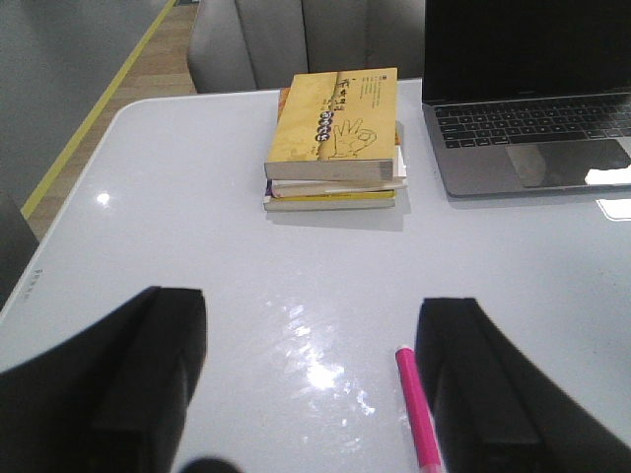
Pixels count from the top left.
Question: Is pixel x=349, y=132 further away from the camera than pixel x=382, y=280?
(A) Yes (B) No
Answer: A

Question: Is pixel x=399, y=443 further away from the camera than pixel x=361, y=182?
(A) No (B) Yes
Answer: A

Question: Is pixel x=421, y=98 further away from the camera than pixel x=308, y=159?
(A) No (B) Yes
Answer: B

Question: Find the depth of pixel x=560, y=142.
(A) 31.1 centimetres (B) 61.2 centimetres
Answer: B

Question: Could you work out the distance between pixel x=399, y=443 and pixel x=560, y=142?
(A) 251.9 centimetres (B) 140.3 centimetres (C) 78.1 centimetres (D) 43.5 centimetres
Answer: D

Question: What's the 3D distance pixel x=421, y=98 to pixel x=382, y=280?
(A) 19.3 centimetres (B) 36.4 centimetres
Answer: B

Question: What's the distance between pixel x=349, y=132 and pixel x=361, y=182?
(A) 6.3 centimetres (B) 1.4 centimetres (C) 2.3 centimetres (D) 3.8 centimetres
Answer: A

